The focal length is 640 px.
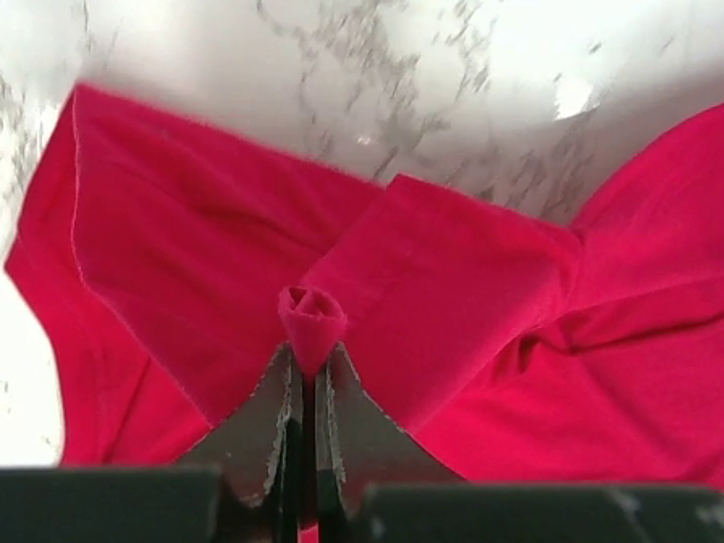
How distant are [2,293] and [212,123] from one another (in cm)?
11.9

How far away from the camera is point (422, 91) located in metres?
0.293

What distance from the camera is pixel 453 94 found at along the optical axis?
0.298 m

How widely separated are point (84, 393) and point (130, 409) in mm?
22

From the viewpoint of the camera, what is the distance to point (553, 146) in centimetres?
32.1

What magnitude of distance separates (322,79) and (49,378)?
0.186m

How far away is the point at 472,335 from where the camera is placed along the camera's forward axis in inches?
9.76

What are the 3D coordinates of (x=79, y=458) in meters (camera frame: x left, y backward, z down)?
(0.139, -0.302, 0.092)

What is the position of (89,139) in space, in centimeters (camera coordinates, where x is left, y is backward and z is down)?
(10.6, -24.0, -5.1)

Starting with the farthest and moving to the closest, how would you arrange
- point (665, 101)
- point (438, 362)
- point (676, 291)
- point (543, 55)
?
point (676, 291) → point (665, 101) → point (543, 55) → point (438, 362)

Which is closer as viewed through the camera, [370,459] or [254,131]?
[370,459]

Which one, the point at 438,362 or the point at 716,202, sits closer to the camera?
the point at 438,362

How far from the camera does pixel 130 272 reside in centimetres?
23.8

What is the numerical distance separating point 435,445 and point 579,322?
10.2cm

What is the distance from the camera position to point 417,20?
0.282 meters

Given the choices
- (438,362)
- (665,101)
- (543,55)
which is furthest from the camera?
(665,101)

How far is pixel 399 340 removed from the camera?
0.783 feet

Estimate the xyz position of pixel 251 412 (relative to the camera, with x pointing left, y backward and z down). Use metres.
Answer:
(0.017, -0.097, 0.022)

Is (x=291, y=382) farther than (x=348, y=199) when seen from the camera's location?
No

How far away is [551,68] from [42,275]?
0.252 metres

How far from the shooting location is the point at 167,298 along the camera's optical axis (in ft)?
0.781

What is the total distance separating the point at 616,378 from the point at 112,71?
308 mm

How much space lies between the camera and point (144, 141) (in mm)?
247
